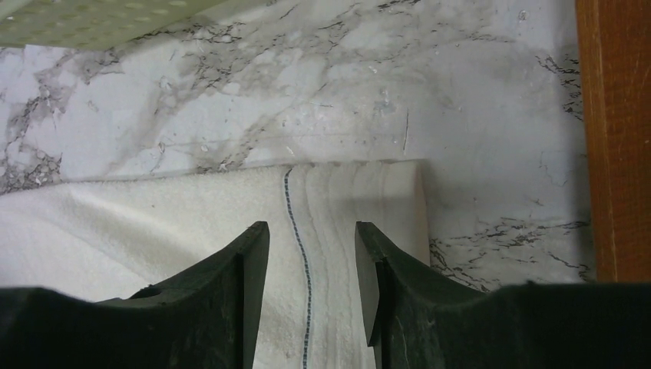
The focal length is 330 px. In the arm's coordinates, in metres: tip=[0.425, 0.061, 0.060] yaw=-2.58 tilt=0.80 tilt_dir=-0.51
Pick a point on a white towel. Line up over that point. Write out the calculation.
White towel: at (98, 238)
Where the gripper would land: (348, 205)
Gap right in the picture ≈ -0.236 m
Gap up in the picture ≈ -0.055 m
Picture right, in the arm's axes = (cos(yaw), sin(yaw)) = (cos(-2.58), sin(-2.58)) = (-0.846, -0.533)
Picture up, in the arm's axes = (-sin(yaw), cos(yaw)) = (0.533, -0.846)
Move = gap right × picture right + gap up × picture up = -0.236 × (-0.846, -0.533) + (-0.055) × (0.533, -0.846) = (0.170, 0.172) m
New position = tip + move = (0.425, 0.061) + (0.170, 0.172) = (0.595, 0.233) m
Distance to move = √(0.170² + 0.172²) = 0.242 m
Lined up before moving (within 0.02 m)? 0.242 ≥ 0.02, so no
